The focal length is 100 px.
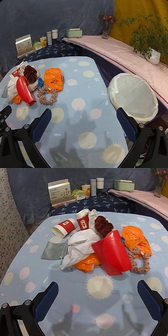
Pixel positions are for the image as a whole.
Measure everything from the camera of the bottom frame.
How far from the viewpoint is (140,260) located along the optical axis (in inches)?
9.50

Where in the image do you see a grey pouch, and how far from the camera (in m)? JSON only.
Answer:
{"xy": [53, 250], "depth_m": 0.308}

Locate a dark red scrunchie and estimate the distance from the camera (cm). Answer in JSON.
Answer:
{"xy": [103, 225], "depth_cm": 25.8}

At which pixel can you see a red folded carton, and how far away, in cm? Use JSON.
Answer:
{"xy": [112, 253], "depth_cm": 18.5}

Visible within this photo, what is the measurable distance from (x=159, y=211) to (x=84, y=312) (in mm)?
655

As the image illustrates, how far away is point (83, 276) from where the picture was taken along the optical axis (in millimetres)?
236

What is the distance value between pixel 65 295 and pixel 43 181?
0.92 m

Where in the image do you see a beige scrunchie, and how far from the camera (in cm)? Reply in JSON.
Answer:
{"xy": [140, 263], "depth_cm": 23.5}

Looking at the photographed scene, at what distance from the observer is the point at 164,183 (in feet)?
2.08

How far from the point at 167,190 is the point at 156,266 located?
1233 mm

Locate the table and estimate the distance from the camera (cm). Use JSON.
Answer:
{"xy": [100, 309], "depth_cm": 17.2}

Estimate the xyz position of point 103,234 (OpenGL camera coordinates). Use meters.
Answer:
(0.052, 0.048, -0.260)

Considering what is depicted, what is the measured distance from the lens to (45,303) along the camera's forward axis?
3.10 inches

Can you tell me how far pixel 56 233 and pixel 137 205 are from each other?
75.3 centimetres

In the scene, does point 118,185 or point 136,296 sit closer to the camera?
point 136,296

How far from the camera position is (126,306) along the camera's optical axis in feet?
0.54

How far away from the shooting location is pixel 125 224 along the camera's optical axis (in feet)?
1.23

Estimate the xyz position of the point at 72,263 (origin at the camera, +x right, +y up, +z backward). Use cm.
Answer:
(-2.8, -2.9, -23.5)

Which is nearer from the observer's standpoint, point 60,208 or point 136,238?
point 136,238

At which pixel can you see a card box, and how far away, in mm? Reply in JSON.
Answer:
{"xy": [60, 192], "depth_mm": 764}

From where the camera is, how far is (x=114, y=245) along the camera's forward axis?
0.600 feet

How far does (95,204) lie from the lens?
0.69 m

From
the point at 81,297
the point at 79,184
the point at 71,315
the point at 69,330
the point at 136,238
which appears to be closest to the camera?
the point at 69,330
